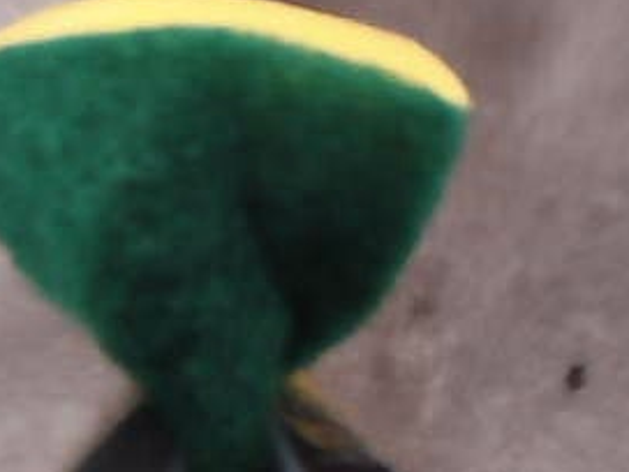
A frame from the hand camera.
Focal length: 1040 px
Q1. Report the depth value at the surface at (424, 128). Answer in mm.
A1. Estimated at 130 mm.

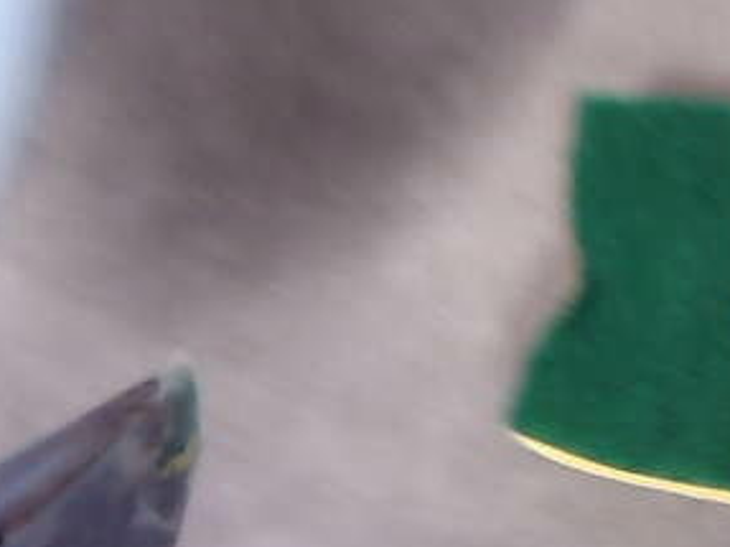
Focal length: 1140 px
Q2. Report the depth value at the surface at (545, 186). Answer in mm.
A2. Estimated at 346 mm.

